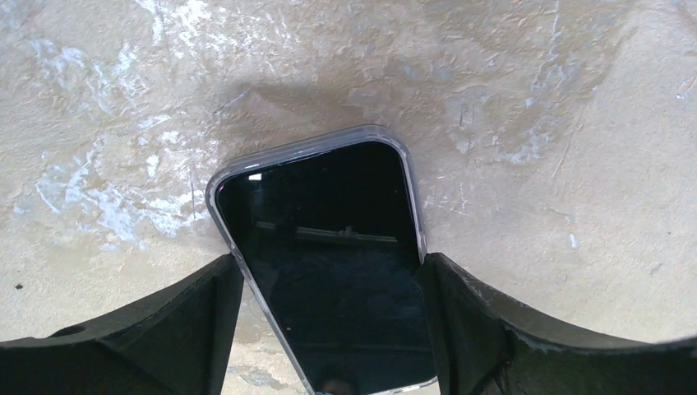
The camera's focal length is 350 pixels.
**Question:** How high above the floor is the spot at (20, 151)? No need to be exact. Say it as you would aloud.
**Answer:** Zero centimetres

